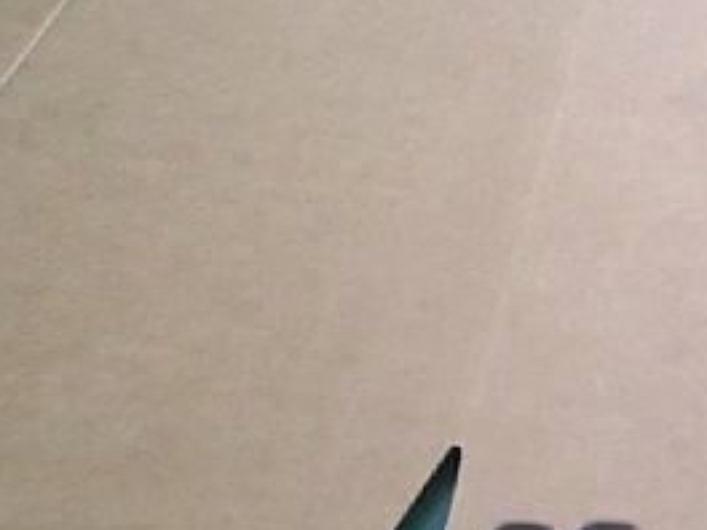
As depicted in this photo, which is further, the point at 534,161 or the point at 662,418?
the point at 534,161

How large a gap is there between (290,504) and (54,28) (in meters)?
0.222

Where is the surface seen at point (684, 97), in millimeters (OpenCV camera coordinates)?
(102, -52, 400)

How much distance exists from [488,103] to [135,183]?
0.356ft

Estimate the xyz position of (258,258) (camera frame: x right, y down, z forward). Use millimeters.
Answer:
(-26, -2, 374)

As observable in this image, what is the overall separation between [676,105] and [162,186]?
15.6cm

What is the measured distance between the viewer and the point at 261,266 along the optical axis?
0.372 meters

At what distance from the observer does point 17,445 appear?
338 millimetres

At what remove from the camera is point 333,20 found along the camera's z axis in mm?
453

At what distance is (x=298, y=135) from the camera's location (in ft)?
1.348

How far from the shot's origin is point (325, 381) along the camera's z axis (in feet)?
1.111

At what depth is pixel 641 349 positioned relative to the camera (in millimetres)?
331

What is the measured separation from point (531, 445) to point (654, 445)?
3.0cm

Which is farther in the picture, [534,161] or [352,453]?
[534,161]

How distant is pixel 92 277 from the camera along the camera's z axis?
377 mm

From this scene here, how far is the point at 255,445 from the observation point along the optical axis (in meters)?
0.327

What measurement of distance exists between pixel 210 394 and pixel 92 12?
0.604 ft

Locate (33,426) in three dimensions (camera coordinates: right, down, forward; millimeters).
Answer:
(-77, 40, 342)

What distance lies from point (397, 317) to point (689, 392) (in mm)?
80

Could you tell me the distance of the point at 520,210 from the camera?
37.4cm
